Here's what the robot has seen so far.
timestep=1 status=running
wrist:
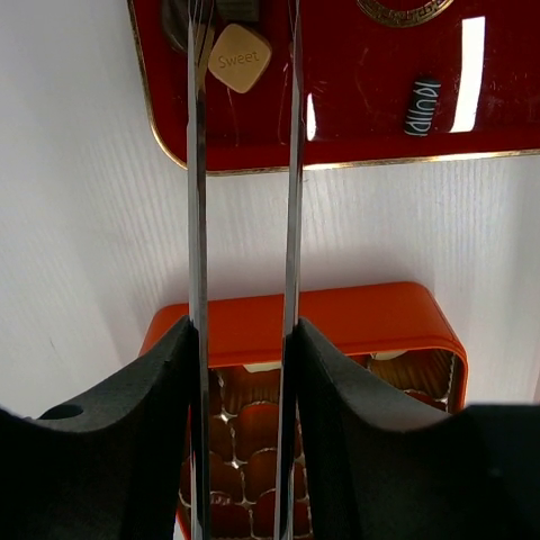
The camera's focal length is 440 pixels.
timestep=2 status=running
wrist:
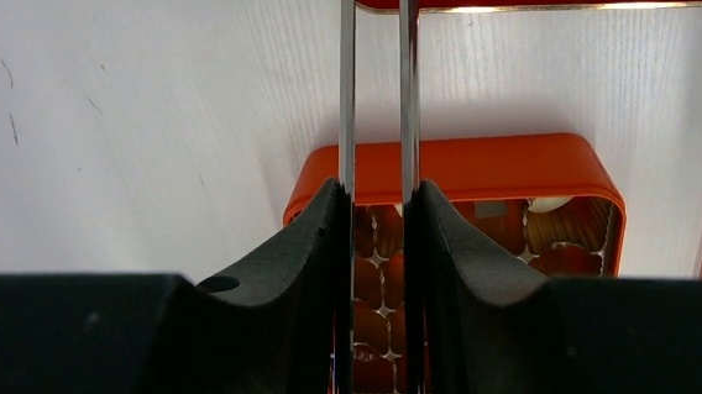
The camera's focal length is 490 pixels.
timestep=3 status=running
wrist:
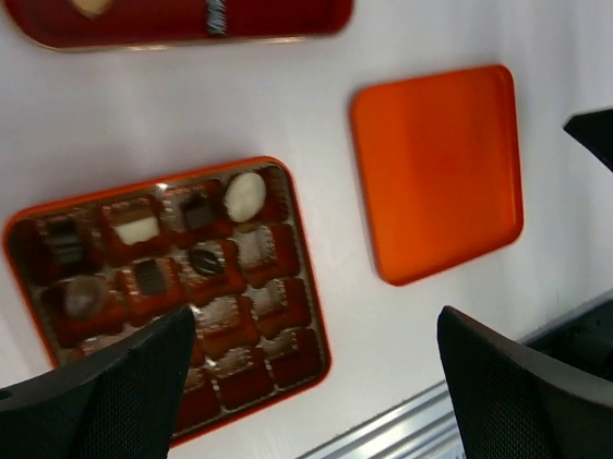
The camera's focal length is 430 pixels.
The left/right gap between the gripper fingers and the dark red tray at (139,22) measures 0.123 meters left.
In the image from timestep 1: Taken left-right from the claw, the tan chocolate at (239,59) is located 0.002 meters left.
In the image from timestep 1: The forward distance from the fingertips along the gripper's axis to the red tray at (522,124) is 0.113 meters.
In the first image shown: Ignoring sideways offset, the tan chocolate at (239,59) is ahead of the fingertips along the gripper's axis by 0.118 meters.
